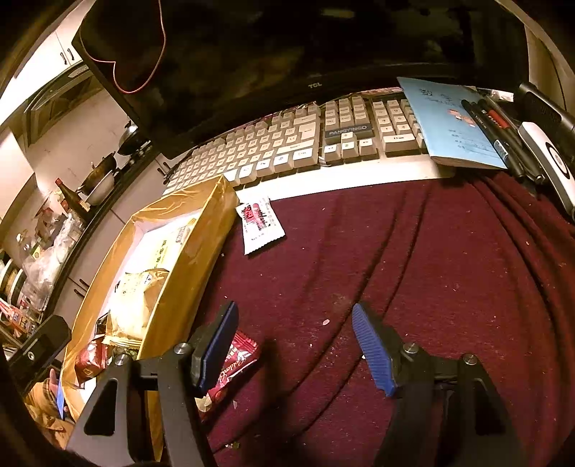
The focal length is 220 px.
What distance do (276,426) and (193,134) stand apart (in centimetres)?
43.6

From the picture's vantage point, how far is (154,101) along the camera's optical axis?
0.908 feet

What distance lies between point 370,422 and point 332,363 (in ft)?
0.133

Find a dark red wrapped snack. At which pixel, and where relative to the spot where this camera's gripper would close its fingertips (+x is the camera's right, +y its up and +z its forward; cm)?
(232, 366), offset (-3.9, -3.9, -1.0)

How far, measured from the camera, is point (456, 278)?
4.13 inches

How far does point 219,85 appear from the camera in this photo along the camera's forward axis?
25.8 centimetres

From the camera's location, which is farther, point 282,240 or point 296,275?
point 282,240

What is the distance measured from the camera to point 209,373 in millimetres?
69

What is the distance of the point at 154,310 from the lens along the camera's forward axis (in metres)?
0.125

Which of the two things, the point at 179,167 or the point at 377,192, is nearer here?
the point at 377,192

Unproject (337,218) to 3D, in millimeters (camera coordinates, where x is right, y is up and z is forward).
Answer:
(36, 22, 172)

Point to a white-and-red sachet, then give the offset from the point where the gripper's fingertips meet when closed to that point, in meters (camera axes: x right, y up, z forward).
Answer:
(260, 225), offset (-0.030, 0.055, 0.064)

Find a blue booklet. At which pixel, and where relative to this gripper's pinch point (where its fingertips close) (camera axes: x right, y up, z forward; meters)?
(449, 122), offset (0.151, 0.156, 0.019)

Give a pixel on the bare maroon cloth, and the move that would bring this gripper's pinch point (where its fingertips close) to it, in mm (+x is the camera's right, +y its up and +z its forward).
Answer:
(413,269), offset (74, 22, -8)

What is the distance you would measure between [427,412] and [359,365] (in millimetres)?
62

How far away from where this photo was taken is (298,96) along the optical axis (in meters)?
0.265

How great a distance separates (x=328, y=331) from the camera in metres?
0.120

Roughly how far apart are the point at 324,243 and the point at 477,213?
0.403 feet

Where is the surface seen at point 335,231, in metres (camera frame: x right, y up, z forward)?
(0.032, 0.012, 0.166)

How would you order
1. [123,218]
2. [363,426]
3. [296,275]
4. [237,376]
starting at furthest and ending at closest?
[123,218] > [296,275] > [237,376] > [363,426]

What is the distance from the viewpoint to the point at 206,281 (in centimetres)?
17.8
